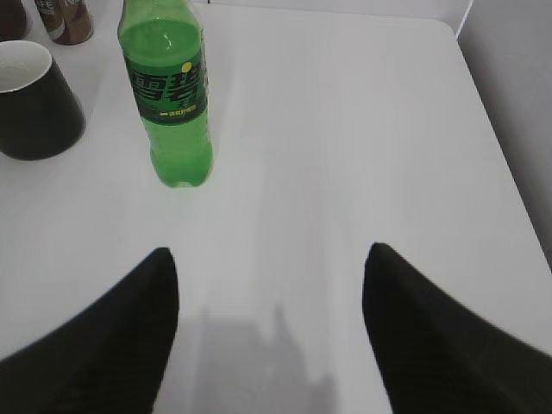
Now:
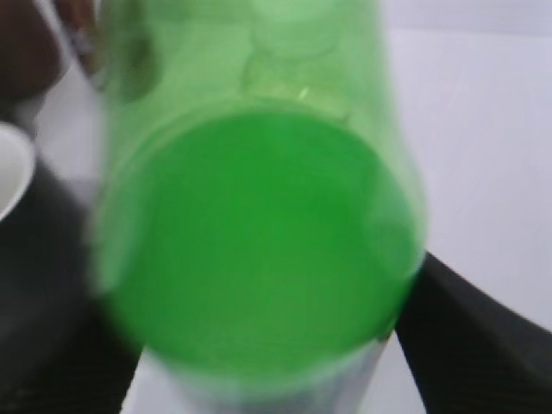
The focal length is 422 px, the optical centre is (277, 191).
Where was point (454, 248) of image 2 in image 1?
[268, 122]
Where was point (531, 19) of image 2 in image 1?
[327, 20]
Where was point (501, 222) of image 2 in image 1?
[290, 111]
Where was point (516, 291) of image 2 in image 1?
[290, 135]
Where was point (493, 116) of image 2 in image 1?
[297, 68]
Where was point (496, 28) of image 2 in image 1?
[308, 25]
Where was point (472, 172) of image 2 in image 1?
[281, 92]
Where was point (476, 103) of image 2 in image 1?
[290, 62]
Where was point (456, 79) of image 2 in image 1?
[282, 50]
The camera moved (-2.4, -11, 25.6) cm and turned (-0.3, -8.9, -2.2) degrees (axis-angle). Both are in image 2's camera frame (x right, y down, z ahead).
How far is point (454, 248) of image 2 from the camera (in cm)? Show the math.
Match in image 1: (268, 122)
Lens distortion: small
With the camera's turn undone = (268, 122) rotated by (0.3, 8.9, 2.2) degrees = (337, 120)
Parallax in y = 120 - 248 = -128 px
Pixels from centre = 120 - 191 = -71 px
Depth = (focal length * move down - pixels from centre * move ahead) / parallax = (422 * (-11) - (-71) * 25.6) / (-128) = (-4642 - (-1817.6)) / (-128) = -2824.4 / (-128) = 22.1 cm
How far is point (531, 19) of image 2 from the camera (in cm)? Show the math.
Match in image 1: (327, 20)
Lens distortion: small
With the camera's turn undone = (327, 20) rotated by (0.3, 8.9, 2.2) degrees = (402, 15)
Parallax in x = 402 - 531 = -129 px
Pixels from centre = 402 - 277 = 125 px
Depth = (focal length * move right - pixels from centre * move ahead) / parallax = (422 * (-2.4) - 125 * 25.6) / (-129) = (-1012.8 - 3200) / (-129) = -4212.8 / (-129) = 32.7 cm
